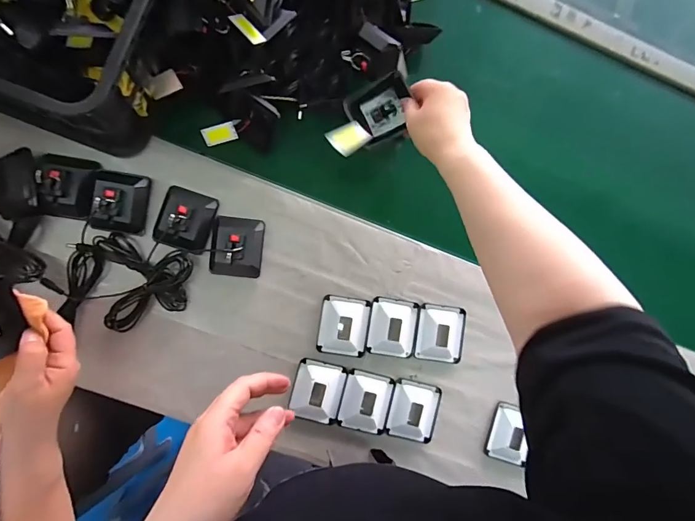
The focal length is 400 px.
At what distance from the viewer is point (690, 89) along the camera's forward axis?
681 millimetres

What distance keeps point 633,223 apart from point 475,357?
0.52 meters

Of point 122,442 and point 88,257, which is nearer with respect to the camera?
point 88,257

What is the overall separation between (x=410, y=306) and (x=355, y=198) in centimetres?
21.6

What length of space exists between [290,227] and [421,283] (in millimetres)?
205

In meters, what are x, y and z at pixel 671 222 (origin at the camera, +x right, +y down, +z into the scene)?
(0.626, -0.074, 0.789)

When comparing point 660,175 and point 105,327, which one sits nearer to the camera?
point 105,327

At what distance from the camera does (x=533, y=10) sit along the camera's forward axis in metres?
0.65

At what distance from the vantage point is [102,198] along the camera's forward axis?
1.549 feet

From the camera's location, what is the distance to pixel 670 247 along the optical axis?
80.8 centimetres

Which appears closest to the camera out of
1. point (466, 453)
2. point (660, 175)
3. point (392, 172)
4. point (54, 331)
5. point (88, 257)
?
point (54, 331)

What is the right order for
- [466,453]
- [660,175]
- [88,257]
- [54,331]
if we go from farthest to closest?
1. [660,175]
2. [466,453]
3. [88,257]
4. [54,331]

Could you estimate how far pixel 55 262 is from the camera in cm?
49.5

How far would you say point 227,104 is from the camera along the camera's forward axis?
540 mm

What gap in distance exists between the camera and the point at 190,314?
0.53 metres

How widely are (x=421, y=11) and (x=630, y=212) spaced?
578 mm

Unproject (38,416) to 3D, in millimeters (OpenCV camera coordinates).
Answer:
(-286, 144, 358)

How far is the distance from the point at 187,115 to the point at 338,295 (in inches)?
12.71

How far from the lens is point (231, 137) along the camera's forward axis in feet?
1.79

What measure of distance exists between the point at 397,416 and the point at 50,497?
41.0 centimetres

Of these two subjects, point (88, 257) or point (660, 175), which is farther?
point (660, 175)

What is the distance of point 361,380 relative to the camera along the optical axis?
1.816ft

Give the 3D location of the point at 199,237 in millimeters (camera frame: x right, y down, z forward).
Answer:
(-196, -30, 517)
